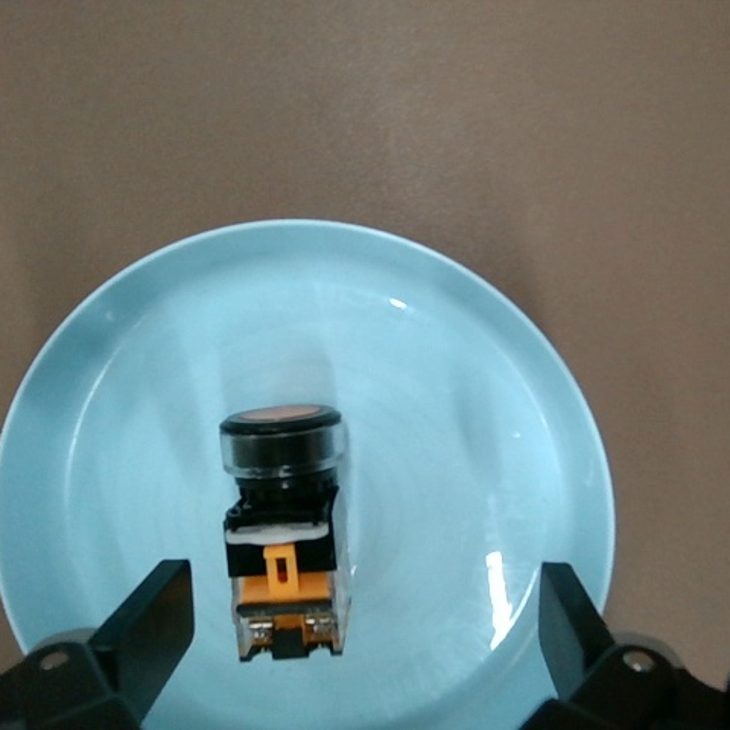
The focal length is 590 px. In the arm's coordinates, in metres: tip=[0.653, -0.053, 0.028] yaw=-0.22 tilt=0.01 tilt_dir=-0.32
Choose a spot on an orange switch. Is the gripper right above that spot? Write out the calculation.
Orange switch: pixel (283, 531)
Spot straight below the gripper: (370, 555)
Gap right in the picture ≈ -0.022 m
Gap up in the picture ≈ 0.021 m
Picture right, in the arm's axes = (cos(yaw), sin(yaw)) = (cos(-0.22), sin(-0.22)) = (0.976, -0.218)
Picture up, in the arm's axes = (-sin(yaw), cos(yaw)) = (0.218, 0.976)
Move = gap right × picture right + gap up × picture up = -0.022 × (0.976, -0.218) + 0.021 × (0.218, 0.976) = (-0.017, 0.025) m
New position = tip + move = (0.653, -0.053) + (-0.017, 0.025) = (0.636, -0.028) m
Distance to move = √((-0.017)² + 0.025²) = 0.030 m
Lined up (within 0.02 m)? 0.030 ≥ 0.02, so no
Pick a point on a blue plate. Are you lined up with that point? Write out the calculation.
Blue plate: pixel (96, 409)
Spot straight below the gripper: (370, 555)
Gap right in the picture ≈ -0.085 m
Gap up in the picture ≈ 0.050 m
Picture right, in the arm's axes = (cos(yaw), sin(yaw)) = (cos(-0.22), sin(-0.22)) = (0.976, -0.218)
Picture up, in the arm's axes = (-sin(yaw), cos(yaw)) = (0.218, 0.976)
Move = gap right × picture right + gap up × picture up = -0.085 × (0.976, -0.218) + 0.050 × (0.218, 0.976) = (-0.072, 0.067) m
New position = tip + move = (0.653, -0.053) + (-0.072, 0.067) = (0.581, 0.014) m
Distance to move = √((-0.072)² + 0.067²) = 0.098 m
Lined up (within 0.02 m)? 0.098 ≥ 0.02, so no
